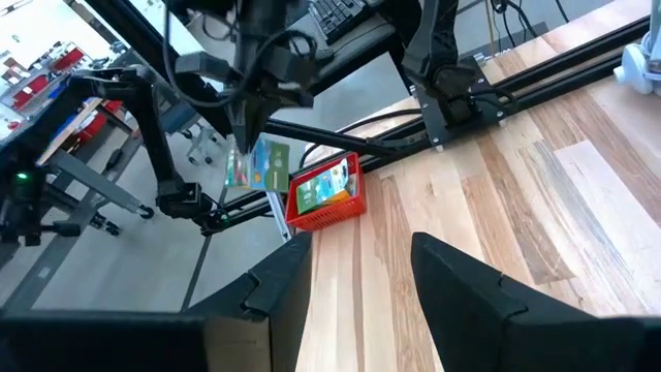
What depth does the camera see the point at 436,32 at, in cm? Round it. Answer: Somewhere near 48 cm.
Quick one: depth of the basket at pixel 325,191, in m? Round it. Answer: I'd say 0.60 m.
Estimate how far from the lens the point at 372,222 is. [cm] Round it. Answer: 57 cm, roughly.
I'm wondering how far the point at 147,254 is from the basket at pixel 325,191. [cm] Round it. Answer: Somewhere around 278 cm.
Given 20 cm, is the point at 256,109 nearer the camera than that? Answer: nope
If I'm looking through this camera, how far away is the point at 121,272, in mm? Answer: Its depth is about 2888 mm.
